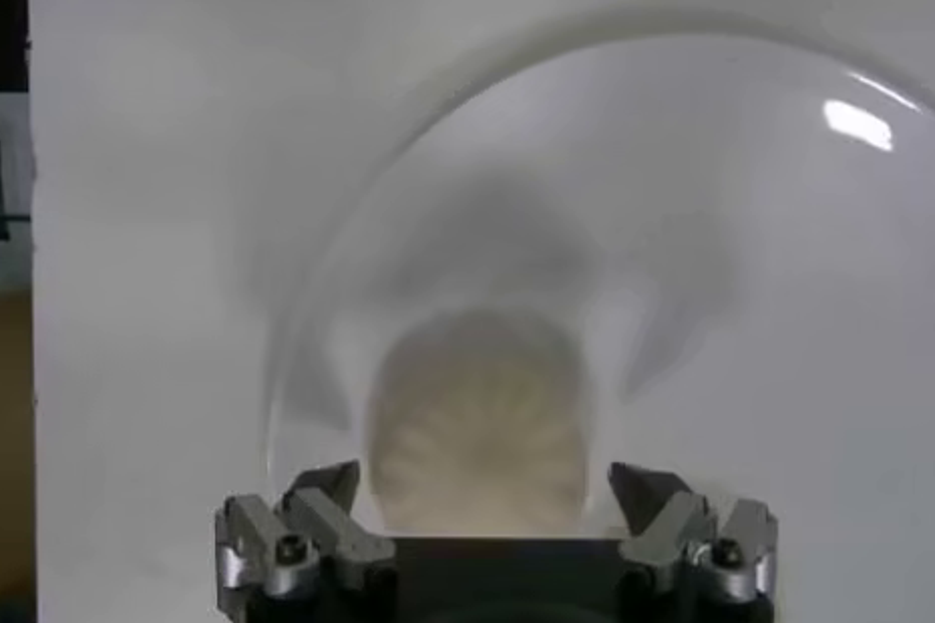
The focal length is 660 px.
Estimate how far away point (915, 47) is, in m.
0.27
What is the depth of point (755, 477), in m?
0.27
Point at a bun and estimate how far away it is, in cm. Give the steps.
Position in the image: (479, 419)
Opposite edges: (368, 423), (588, 423)
Span in the image = 588 - 368 = 220 px
Real span ≈ 8.7 cm
Depth = focal length × real span / span in the image = 660 × 8.7 / 220 = 26.1 cm
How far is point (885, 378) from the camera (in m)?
0.27
